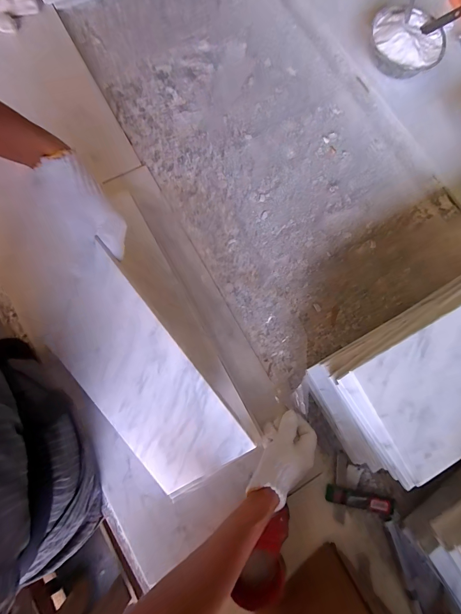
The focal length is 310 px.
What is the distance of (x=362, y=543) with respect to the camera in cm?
47.3

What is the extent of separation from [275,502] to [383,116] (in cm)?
71.9

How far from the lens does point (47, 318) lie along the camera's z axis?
41.8 centimetres

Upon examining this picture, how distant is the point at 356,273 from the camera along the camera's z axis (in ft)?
1.835

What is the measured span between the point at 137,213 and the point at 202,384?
30.3 centimetres

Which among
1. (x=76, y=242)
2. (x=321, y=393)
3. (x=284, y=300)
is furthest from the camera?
(x=284, y=300)

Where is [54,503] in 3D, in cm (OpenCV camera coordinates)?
(-20.3, 22.7, 36.8)

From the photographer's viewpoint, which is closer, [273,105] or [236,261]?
[236,261]

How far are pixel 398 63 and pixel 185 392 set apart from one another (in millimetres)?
713

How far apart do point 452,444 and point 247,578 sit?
0.326 meters

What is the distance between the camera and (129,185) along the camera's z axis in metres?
0.558

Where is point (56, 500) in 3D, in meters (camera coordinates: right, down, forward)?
(-0.201, 0.224, 0.369)

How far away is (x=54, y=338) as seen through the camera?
0.421 metres

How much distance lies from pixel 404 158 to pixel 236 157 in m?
0.335

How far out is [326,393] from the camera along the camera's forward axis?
17.92 inches

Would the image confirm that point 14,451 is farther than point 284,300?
No

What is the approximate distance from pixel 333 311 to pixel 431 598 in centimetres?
46.3

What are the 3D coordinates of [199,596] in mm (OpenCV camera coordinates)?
(-28, 273, 295)

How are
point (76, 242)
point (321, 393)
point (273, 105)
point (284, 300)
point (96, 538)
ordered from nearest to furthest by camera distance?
point (76, 242), point (321, 393), point (284, 300), point (273, 105), point (96, 538)

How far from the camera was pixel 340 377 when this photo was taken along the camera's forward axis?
388mm

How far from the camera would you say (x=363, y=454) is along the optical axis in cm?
44.4

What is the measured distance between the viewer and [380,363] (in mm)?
378

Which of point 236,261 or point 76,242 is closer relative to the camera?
point 76,242
